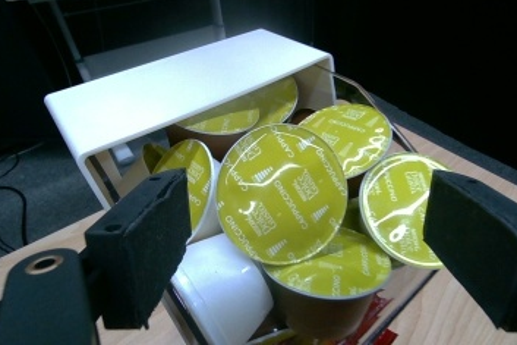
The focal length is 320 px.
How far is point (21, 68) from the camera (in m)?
1.208
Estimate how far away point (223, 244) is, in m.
0.122
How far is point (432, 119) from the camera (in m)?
1.303
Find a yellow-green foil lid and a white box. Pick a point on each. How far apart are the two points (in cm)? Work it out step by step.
Yellow-green foil lid: pixel (394, 194), depth: about 14.0 cm
White box: pixel (109, 110), depth: about 14.0 cm
Difference across the image: about 13.1 cm
Depth difference = 14.0 - 14.0 = 0.0 cm
Distance = sqrt(difference across the image^2 + depth difference^2) = sqrt(13.1^2 + 0.0^2) = 13.1 cm
